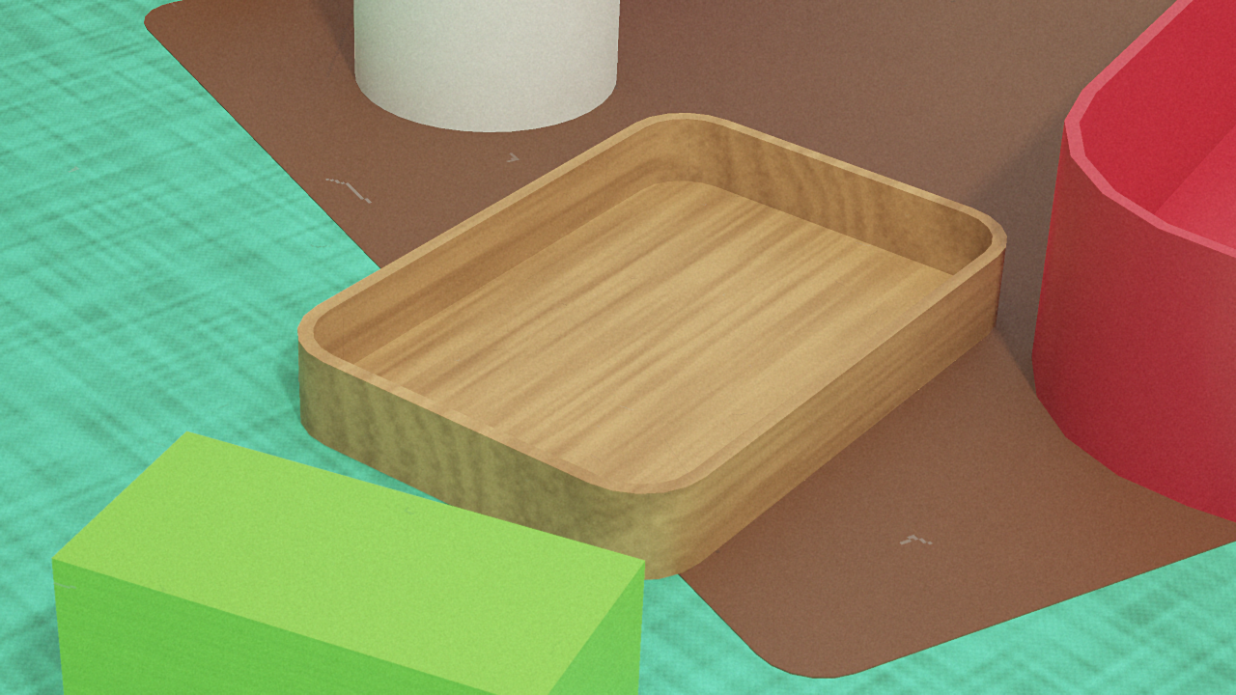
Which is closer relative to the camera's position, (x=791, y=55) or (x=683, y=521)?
(x=683, y=521)

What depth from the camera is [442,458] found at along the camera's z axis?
456 mm

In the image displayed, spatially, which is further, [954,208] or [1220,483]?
[954,208]

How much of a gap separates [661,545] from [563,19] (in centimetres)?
17.1

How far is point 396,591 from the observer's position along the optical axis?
36.6 cm

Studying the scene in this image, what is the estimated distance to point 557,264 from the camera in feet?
1.727

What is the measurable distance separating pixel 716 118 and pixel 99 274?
131 millimetres

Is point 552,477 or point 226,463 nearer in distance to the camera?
point 226,463

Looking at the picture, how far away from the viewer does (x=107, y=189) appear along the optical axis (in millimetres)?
553

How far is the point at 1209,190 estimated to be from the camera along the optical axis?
1.851 ft

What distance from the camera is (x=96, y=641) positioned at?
0.374 m

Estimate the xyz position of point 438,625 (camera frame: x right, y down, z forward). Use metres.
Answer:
(-0.024, 0.038, 0.360)

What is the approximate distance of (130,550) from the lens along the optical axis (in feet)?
1.219

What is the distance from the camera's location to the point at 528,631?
0.359 meters

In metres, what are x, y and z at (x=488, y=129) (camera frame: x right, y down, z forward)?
(-0.029, -0.048, 0.581)

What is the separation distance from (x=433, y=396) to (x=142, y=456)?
5.3 cm

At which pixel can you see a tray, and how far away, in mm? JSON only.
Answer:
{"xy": [651, 337], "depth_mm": 504}

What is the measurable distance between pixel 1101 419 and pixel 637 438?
3.28 inches
